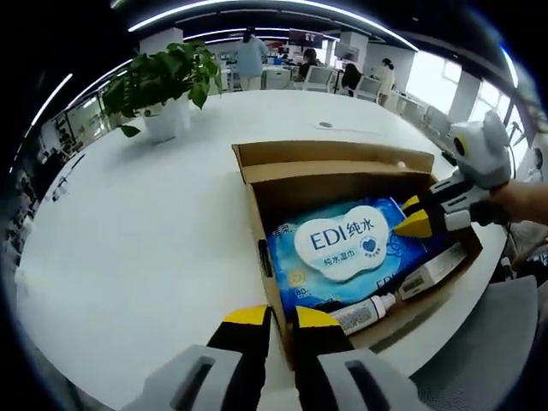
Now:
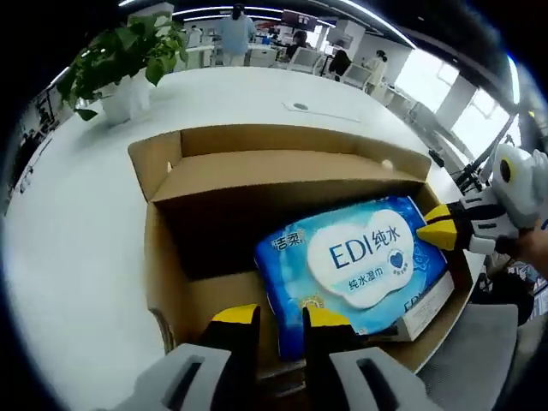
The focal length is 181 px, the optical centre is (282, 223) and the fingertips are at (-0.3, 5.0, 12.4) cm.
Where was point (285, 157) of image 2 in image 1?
[315, 165]
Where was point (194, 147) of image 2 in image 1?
[249, 159]
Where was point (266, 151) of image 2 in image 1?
[301, 161]
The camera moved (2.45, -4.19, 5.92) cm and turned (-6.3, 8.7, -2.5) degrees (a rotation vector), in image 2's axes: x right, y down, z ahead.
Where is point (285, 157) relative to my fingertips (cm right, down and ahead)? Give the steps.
Match in image 1: (315, 165)
Lens distortion: too large to triangulate
Estimated depth ~ 20.0 cm
Right of the camera ~ 0.4 cm
Down from the camera ~ -7.7 cm
From the fingertips = (right, down, depth) - fingertips = (0.4, -7.7, 20.0) - (-0.3, 5.0, 12.4) = (0.7, -12.7, 7.6) cm
Would the fingertips close on that exact spot? no
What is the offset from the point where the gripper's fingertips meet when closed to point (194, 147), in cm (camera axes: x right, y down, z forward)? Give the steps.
Match in image 1: (249, 159)
Lens distortion: too large to triangulate
Estimated depth ~ 20.2 cm
Right of the camera ~ -11.5 cm
Down from the camera ~ -9.9 cm
From the fingertips = (right, down, depth) - fingertips = (-11.5, -9.9, 20.2) - (-0.3, 5.0, 12.4) = (-11.2, -14.9, 7.8) cm
Would the fingertips close on that exact spot? no
